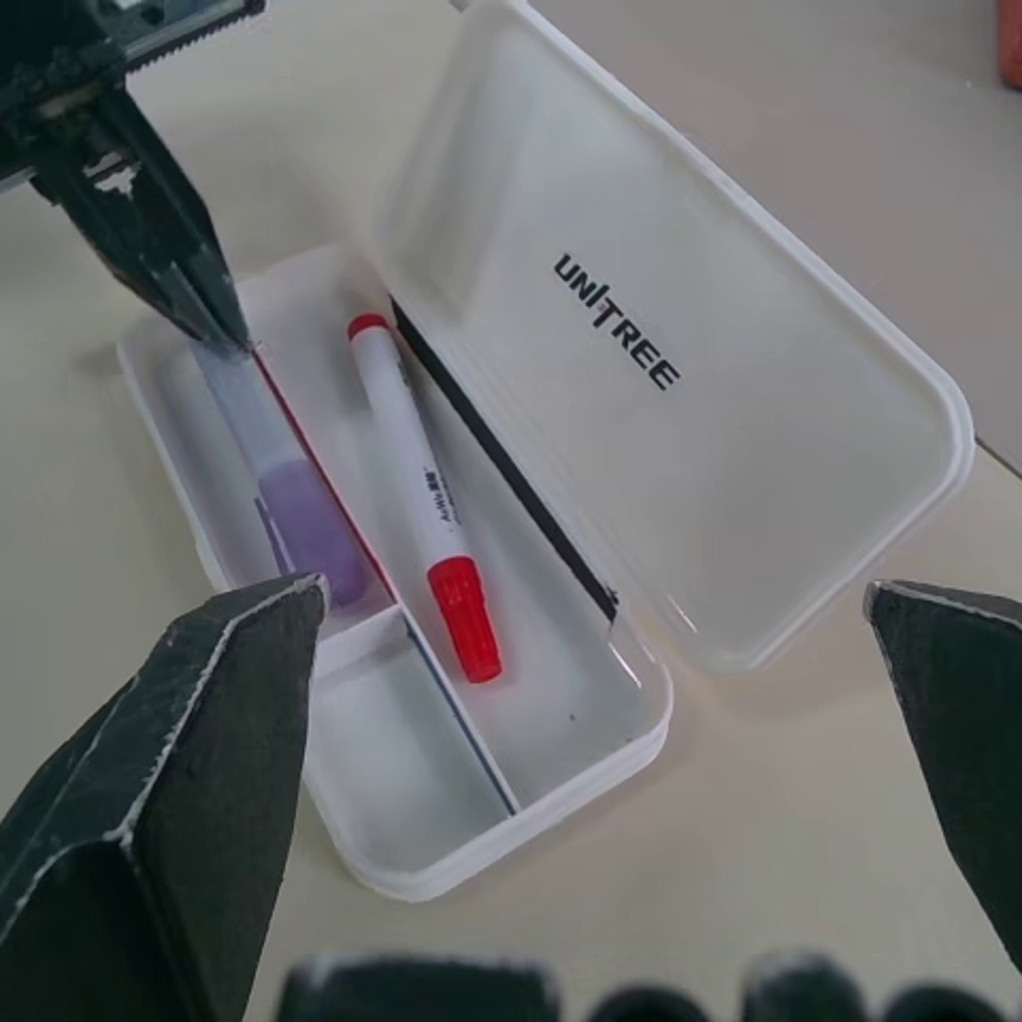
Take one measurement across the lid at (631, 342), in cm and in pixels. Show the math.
Real span ≈ 9.4 cm
Opposite edges: (517, 470), (754, 205)
Span in pixels = √((754 − 517)² + (470 − 205)²) = 356 px
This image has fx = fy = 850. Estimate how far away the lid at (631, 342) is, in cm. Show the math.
Distance from the camera = focal length × real span ÷ span in pixels = 850 × 9.4 ÷ 356 = 22.4 cm
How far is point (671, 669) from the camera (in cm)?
21.4
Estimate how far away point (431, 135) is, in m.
0.27
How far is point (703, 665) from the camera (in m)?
0.21
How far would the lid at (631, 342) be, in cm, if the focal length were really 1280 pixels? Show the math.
Distance from the camera = focal length × real span ÷ span in pixels = 1280 × 9.4 ÷ 356 = 33.8 cm
